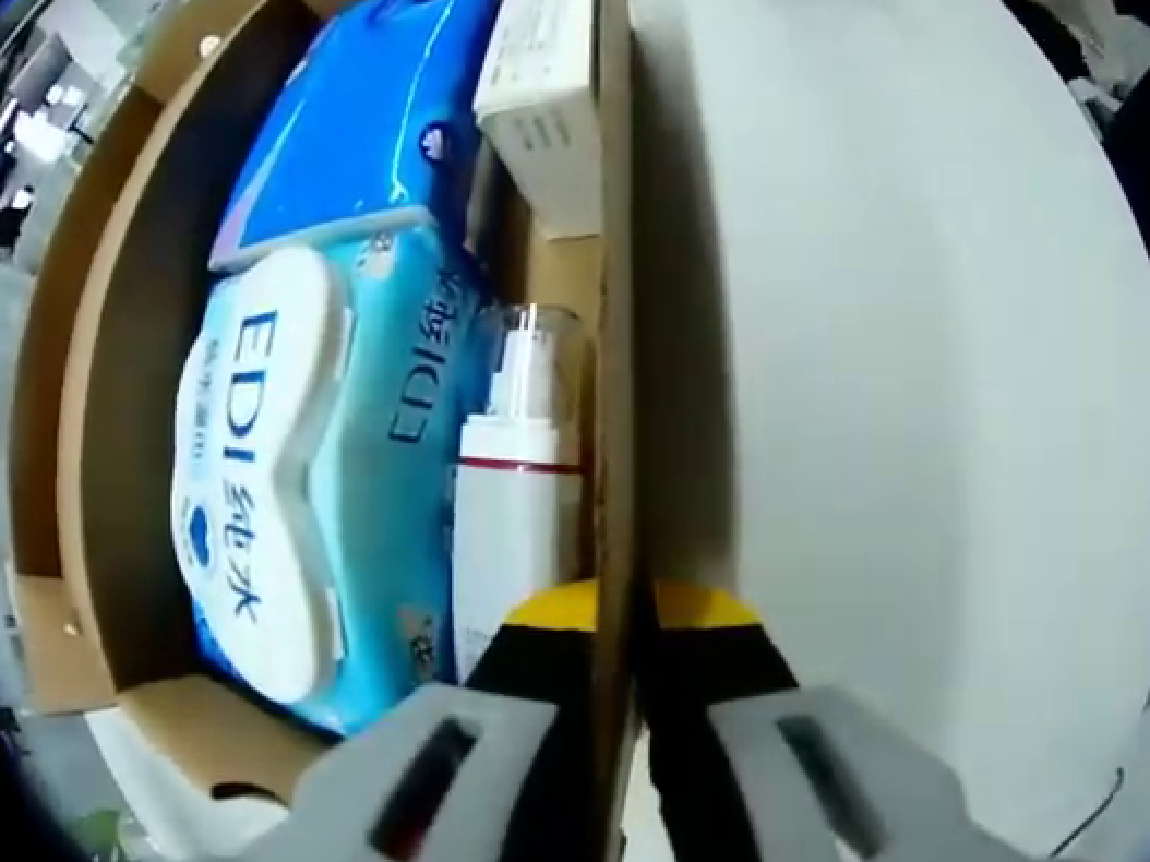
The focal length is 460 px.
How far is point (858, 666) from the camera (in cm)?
11.6
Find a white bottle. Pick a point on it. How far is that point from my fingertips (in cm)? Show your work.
Where the fingertips would meet: pixel (607, 555), depth ≈ 12.4 cm
White bottle: pixel (518, 450), depth ≈ 10.6 cm
Ahead = object depth - fingertip depth = 10.6 - 12.4 = -1.8 cm
Right of the fingertips ≈ -2.1 cm
Down from the fingertips ≈ -3.3 cm
Straight-line distance = √(ahead² + right² + down²) = √((-1.8)² + (-2.1)² + (-3.3)²) = 4.3 cm
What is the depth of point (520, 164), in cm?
11.0
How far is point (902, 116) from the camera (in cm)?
16.1
